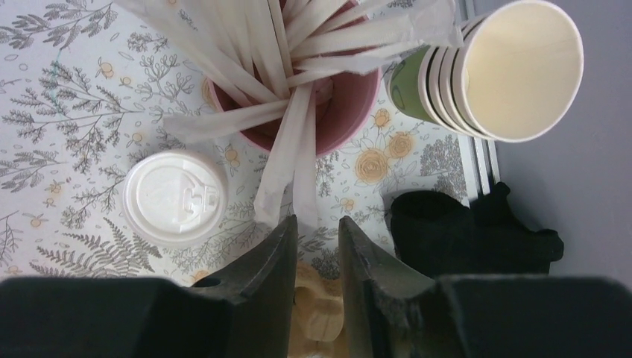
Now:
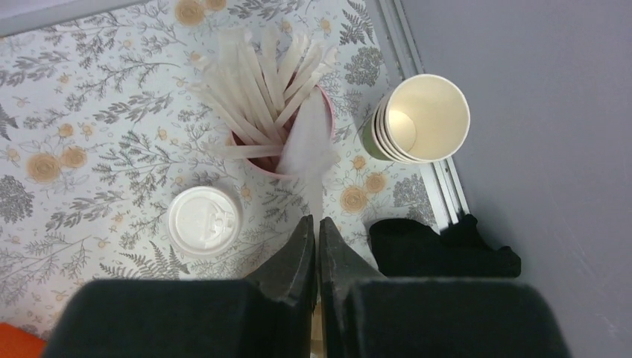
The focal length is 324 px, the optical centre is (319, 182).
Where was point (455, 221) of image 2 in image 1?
[486, 192]
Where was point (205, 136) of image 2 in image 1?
[171, 74]
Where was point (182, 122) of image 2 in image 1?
[134, 52]
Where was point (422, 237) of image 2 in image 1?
[458, 219]
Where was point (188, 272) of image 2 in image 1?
[159, 256]
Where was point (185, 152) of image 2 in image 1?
[144, 98]
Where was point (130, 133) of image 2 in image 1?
[54, 65]
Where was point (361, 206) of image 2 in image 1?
[380, 175]
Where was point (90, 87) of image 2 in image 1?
out of view
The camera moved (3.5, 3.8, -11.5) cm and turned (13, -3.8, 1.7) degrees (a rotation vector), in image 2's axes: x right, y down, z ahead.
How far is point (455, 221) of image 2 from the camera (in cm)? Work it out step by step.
Match in image 1: (486, 192)
Lens distortion: small
Corrected for the turn = (486, 192) rotated by (-13, 3.8, -1.7) degrees = (522, 264)
Shift in x = 522 − 455 = 67 px
Pixels from centre = 522 − 319 = 203 px
Depth = (focal length × move right − pixels from centre × move ahead) / shift = (324 × 3.5 − 203 × (-11.5)) / 67 = (1134 − (-2334.5)) / 67 = 3468.5 / 67 = 51.8 cm
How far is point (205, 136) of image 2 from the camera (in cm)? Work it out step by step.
Match in image 1: (171, 74)
Lens distortion: small
Corrected for the turn = (171, 74) rotated by (-13, 3.8, -1.7) degrees = (200, 157)
Shift in y = 157 − 136 = 21 px
Pixels from centre = 157 − 182 = -25 px
Depth = (focal length × move down − pixels from centre × move ahead) / shift = (324 × 3.8 − (-25) × (-11.5)) / 21 = (1231.2 − 287.5) / 21 = 943.7 / 21 = 44.9 cm
